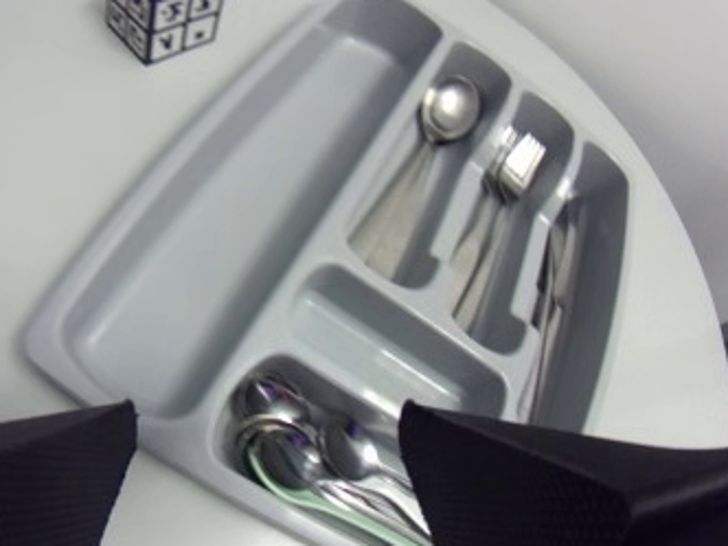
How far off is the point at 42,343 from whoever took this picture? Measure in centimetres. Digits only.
18.0
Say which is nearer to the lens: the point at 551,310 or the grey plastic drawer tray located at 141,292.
grey plastic drawer tray located at 141,292
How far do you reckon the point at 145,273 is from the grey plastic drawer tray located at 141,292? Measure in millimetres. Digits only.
11
